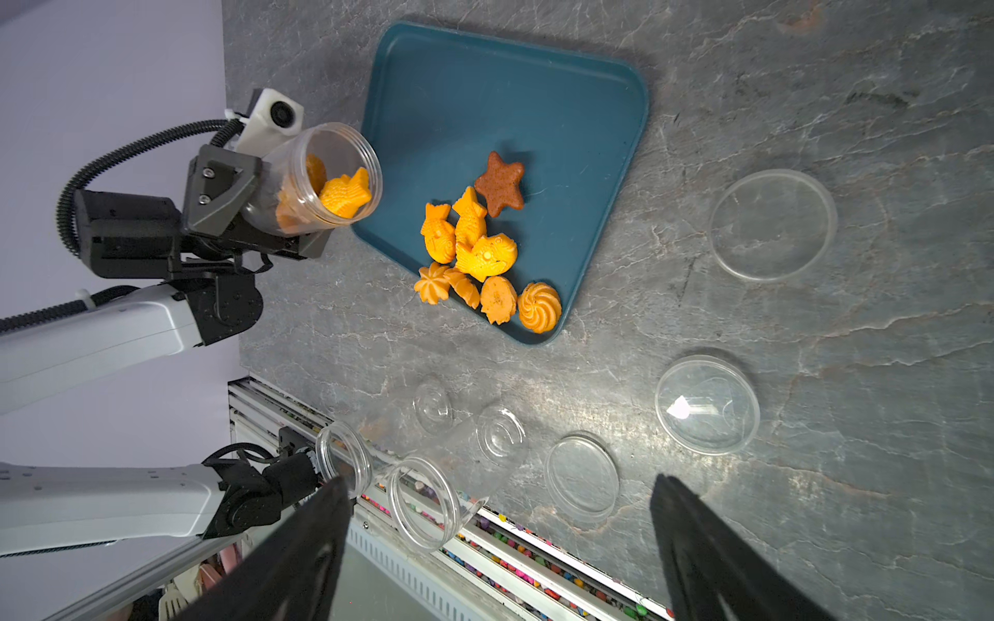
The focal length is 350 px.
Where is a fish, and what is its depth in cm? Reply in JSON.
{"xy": [436, 229], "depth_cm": 35.3}
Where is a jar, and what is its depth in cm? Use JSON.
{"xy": [284, 210], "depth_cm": 25.6}
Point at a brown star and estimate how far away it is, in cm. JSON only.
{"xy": [498, 182], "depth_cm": 30.4}
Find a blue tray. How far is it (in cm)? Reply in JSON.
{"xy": [467, 95], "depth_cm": 33.5}
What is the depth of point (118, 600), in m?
0.56
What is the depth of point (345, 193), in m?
0.24
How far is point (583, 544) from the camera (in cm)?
31.7
